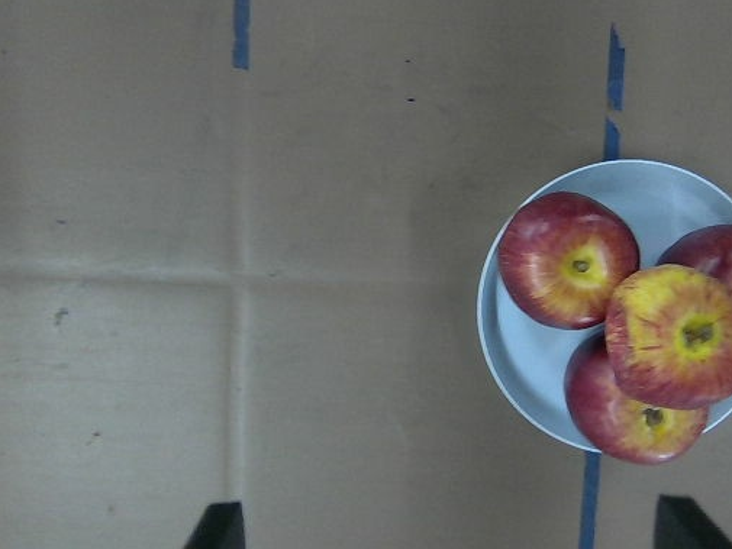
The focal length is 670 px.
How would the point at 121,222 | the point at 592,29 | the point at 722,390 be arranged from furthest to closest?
the point at 121,222, the point at 592,29, the point at 722,390

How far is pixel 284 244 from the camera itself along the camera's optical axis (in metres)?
0.441

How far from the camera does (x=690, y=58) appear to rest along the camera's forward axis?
416 mm

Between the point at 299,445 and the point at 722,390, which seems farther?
the point at 299,445

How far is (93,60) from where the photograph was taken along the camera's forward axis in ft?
1.432

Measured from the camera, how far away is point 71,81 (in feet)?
1.439

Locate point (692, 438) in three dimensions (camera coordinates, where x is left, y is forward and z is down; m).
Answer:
(-0.184, 0.372, 0.093)

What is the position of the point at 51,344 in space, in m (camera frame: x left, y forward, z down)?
(0.209, 0.456, 0.046)

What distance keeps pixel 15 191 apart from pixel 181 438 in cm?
19.5

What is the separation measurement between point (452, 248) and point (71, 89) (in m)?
0.266

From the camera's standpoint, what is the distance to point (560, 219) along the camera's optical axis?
362 mm

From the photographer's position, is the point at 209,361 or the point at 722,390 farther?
the point at 209,361

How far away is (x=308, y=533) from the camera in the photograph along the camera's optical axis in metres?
0.460

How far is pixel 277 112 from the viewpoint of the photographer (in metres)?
0.433

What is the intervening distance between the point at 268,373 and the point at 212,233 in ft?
0.325

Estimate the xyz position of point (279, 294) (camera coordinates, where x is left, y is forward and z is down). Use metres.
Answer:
(0.057, 0.445, 0.013)

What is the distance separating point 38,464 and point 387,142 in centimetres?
32.0

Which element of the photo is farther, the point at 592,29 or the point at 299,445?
the point at 299,445

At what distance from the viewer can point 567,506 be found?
44.8 centimetres

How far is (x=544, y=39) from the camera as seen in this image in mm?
420

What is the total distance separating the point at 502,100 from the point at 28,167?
309 millimetres

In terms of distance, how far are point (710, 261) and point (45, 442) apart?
1.426 ft

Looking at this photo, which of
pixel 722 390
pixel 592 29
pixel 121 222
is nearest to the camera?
pixel 722 390
